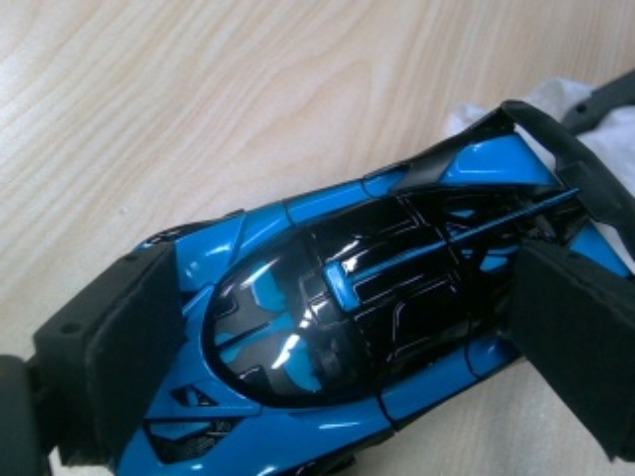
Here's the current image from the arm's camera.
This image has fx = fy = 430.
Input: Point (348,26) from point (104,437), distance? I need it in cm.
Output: That's roughly 18.2 cm.
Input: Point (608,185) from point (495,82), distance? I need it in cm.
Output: That's roughly 9.6 cm.
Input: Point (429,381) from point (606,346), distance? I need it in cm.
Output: That's roughly 3.9 cm.
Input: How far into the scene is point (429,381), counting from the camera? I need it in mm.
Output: About 98 mm.
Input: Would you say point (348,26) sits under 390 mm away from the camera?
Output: Yes.
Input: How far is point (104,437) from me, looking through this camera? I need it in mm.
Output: Roughly 61 mm from the viewpoint.
